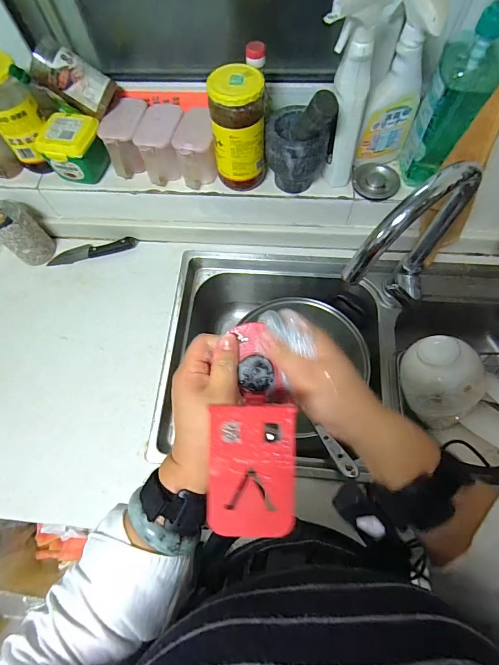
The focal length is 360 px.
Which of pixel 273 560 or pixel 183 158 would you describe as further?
pixel 183 158

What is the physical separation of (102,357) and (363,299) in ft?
1.753

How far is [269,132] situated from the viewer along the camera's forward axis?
56.6 cm

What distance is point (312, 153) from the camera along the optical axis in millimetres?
561

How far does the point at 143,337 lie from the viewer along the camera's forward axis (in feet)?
2.325

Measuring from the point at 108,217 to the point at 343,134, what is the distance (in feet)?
1.678

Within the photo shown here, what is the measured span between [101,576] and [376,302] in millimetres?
632

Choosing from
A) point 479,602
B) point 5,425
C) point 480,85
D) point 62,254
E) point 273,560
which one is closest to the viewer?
point 479,602

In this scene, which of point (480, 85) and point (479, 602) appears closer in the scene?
point (479, 602)

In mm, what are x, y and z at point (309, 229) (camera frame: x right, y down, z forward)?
(122, -212, 728)

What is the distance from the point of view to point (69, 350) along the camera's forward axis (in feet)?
2.318

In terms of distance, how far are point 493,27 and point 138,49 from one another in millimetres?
588

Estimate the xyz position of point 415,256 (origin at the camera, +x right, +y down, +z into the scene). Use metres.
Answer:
(0.284, -0.130, 0.611)

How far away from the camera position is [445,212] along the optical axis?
0.499m

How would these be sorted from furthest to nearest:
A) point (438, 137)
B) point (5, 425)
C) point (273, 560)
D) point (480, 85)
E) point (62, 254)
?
1. point (62, 254)
2. point (5, 425)
3. point (438, 137)
4. point (480, 85)
5. point (273, 560)

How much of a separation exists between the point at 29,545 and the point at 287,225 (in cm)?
83.1

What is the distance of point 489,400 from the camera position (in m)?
0.579

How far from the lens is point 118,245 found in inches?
30.94

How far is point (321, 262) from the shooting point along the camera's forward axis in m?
0.735

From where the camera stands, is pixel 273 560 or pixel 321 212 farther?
pixel 321 212

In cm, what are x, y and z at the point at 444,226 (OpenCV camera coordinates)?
(28.4, -15.4, 51.8)

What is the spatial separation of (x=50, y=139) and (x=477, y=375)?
2.676 ft

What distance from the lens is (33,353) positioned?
0.716 meters
